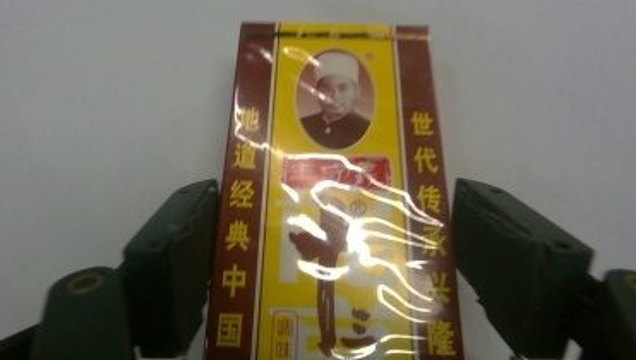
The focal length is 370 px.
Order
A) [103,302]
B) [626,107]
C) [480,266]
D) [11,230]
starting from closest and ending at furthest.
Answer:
[103,302] → [480,266] → [11,230] → [626,107]

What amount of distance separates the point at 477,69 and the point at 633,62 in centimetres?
5.9

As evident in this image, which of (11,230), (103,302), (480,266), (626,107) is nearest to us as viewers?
(103,302)

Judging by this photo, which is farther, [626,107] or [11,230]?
[626,107]

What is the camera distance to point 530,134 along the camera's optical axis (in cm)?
13.3

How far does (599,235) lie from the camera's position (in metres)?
0.12

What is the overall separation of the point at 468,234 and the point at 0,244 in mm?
137

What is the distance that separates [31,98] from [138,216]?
0.209 ft

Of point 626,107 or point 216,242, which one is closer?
point 216,242

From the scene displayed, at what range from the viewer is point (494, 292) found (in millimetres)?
75

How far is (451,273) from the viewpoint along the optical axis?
78mm

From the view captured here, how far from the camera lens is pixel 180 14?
0.480 ft

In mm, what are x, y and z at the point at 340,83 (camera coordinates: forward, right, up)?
(94, 6, 24)

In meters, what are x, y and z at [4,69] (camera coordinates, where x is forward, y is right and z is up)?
(0.135, -0.118, 0.042)

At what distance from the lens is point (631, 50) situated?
147 millimetres

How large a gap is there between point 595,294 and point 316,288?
0.05m

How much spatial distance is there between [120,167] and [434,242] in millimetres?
103

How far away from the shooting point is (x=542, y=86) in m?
0.14

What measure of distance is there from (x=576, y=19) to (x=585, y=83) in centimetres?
3.0

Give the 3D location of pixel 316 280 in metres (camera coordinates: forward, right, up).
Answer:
(0.077, 0.000, -0.021)

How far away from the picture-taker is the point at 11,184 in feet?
0.39

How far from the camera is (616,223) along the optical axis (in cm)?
12.3

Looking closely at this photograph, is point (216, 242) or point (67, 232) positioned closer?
point (216, 242)
